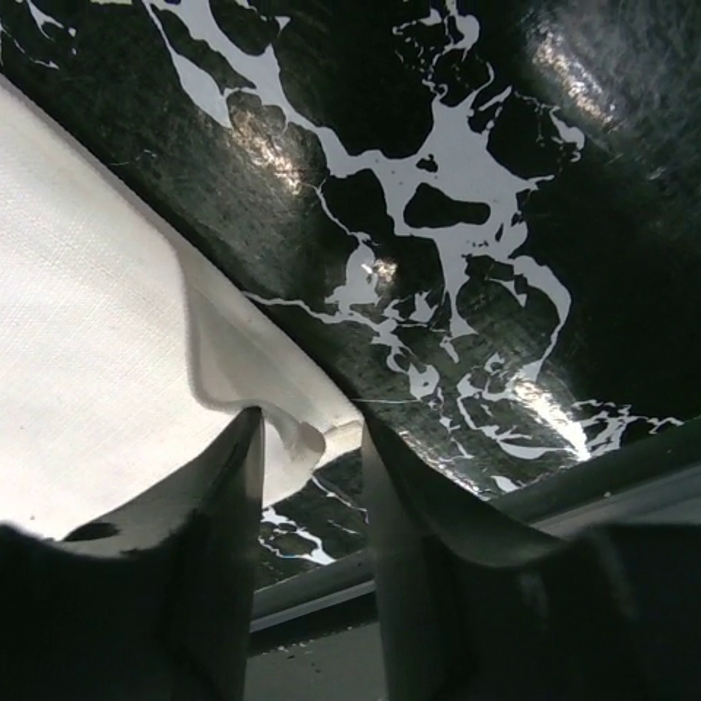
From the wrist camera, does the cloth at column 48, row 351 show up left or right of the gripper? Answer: Left
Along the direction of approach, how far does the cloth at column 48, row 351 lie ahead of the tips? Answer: 31 millimetres
